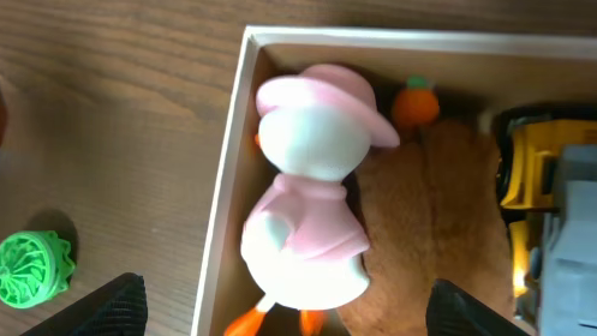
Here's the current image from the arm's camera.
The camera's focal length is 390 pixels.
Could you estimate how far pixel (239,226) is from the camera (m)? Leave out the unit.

0.164

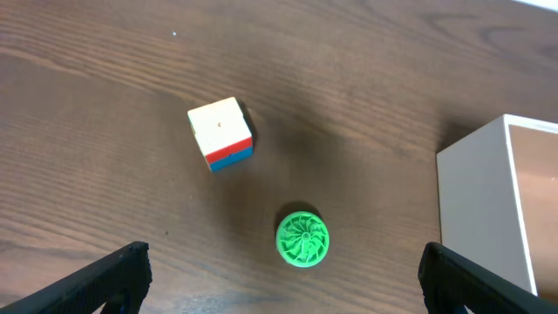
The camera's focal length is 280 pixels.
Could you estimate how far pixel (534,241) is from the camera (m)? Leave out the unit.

0.320

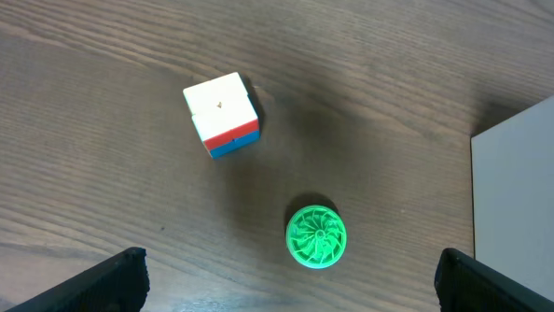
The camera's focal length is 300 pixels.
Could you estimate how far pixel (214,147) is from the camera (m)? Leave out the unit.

0.264

